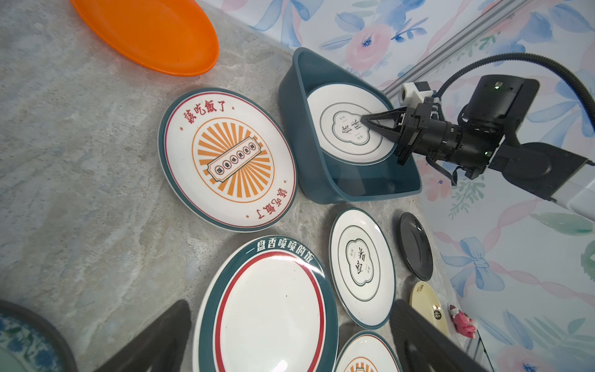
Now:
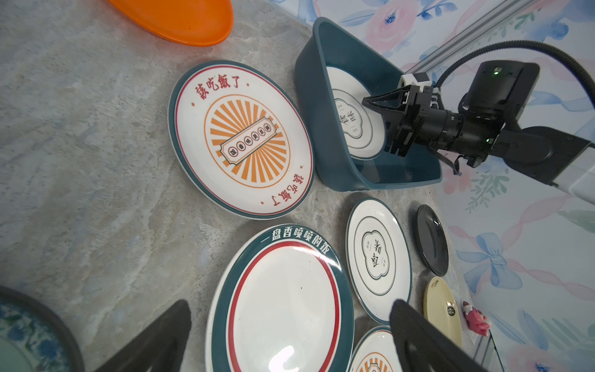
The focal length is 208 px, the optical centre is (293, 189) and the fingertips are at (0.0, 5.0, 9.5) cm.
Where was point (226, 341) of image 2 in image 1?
[213, 348]
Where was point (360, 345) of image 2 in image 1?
[344, 350]
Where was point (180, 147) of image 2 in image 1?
[168, 167]
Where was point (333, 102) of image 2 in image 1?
[312, 123]
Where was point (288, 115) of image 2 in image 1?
[272, 134]
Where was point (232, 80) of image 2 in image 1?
[218, 105]
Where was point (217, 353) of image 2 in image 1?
[204, 360]
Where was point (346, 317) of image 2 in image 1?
[331, 324]
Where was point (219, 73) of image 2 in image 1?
[205, 99]
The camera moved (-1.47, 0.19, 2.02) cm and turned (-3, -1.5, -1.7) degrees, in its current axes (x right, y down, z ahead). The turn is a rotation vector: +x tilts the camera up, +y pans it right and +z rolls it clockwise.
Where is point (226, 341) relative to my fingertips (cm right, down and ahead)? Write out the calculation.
Same point in image 1: (213, 348)
Lens distortion: small
Corrected for the turn = (213, 348) rotated by (3, 1.5, 1.7) degrees = (218, 328)
Parallax in y = 328 - 341 = -13 px
Pixels from centre = 328 - 189 = 139 px
Depth = (focal length × move down - pixels from centre × move ahead) / parallax = (208 × 0.19 - 139 × 2.02) / (-13) = (39.52 - 280.78) / (-13) = -241.26 / (-13) = 18.6 cm
Right of the camera ≈ -5.9 cm
Down from the camera ≈ 12.7 cm
From the fingertips = (right, down, depth) - fingertips = (-5.9, 12.7, 18.6) - (0.0, 5.0, 9.5) = (-5.9, 7.7, 9.1) cm
Between the fingers? no
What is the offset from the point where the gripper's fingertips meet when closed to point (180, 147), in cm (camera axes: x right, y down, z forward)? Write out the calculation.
Same point in image 1: (168, 167)
Lens distortion: small
Corrected for the turn = (168, 167) rotated by (3, 1.5, 1.7) degrees = (175, 153)
Parallax in y = 153 - 147 = 6 px, too small to triangulate
Estimated depth ≈ 18.8 cm
Right of the camera ≈ -10.2 cm
Down from the camera ≈ -3.6 cm
From the fingertips = (right, down, depth) - fingertips = (-10.2, -3.6, 18.8) - (0.0, 5.0, 9.5) = (-10.2, -8.6, 9.3) cm
Between the fingers? no
